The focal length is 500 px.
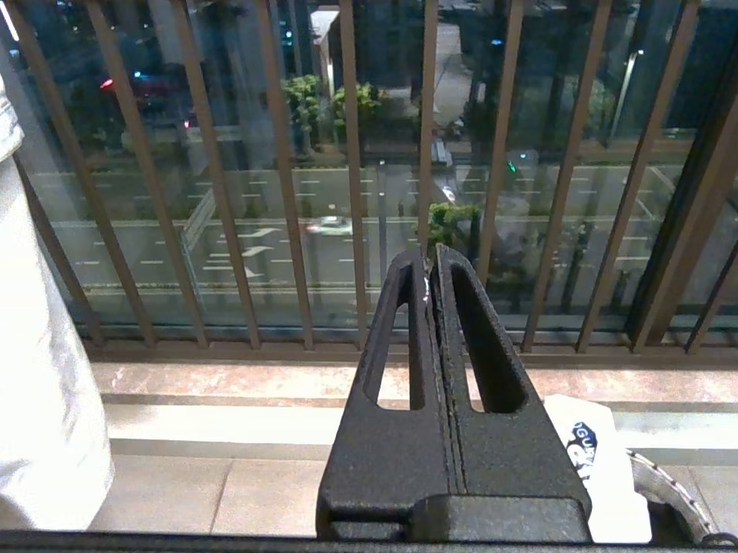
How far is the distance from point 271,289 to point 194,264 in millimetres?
172

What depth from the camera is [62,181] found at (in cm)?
97.2

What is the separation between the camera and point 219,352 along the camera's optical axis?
3.945 feet

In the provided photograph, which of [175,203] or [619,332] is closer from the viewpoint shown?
[175,203]

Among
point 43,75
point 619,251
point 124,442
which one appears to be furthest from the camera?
point 124,442

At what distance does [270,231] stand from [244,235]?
0.056 metres

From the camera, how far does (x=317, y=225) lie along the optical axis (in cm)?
100.1

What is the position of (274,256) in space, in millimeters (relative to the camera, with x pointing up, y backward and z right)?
(44, -1059, -199)

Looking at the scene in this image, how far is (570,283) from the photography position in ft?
3.549

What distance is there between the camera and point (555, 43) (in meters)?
0.765

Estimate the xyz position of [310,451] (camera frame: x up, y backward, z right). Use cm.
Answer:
(-45.4, -129.1, -15.1)

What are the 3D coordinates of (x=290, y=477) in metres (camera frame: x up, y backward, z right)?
(-0.519, -1.282, -0.204)

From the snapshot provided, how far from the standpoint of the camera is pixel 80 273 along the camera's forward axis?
112.6 cm

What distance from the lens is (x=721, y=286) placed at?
102.2 centimetres

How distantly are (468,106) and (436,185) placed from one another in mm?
158

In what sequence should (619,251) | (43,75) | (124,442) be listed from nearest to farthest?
(43,75) < (619,251) < (124,442)

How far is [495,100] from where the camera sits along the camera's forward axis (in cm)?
82.4

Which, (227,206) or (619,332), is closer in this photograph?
(227,206)

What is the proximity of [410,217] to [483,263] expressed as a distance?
7.04 inches

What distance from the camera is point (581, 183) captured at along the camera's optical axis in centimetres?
91.9

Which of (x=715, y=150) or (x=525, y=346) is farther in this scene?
(x=525, y=346)

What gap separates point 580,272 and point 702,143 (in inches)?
13.04

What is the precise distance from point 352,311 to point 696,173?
739 mm
